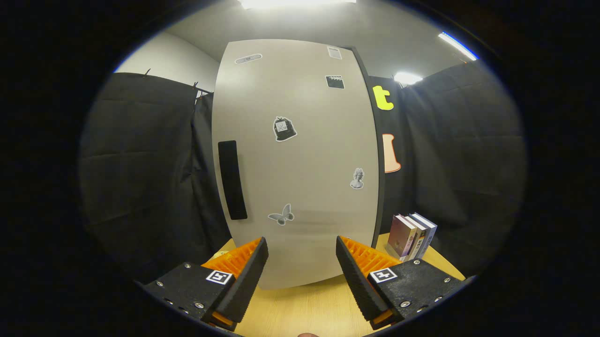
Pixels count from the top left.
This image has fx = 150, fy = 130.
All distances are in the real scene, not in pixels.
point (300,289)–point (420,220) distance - 0.541 m.
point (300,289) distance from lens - 0.399 m.
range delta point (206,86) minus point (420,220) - 0.615 m.
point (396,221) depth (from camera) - 0.554 m.
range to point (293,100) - 0.248 m.
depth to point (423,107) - 0.770 m.
